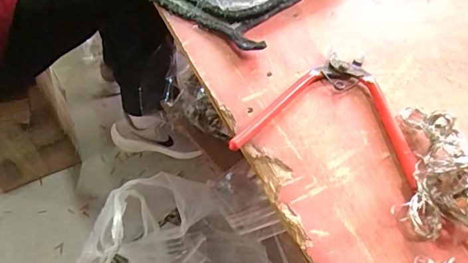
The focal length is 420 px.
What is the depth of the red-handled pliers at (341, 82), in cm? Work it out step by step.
Opposite edges: (228, 141), (416, 183)
Real span across the view ≈ 14.8 cm
Span in the image = √((416 − 228)² + (183 − 141)²) = 193 px
Depth = focal length × real span ÷ span in the image = 420 × 14.8 ÷ 193 = 32.2 cm
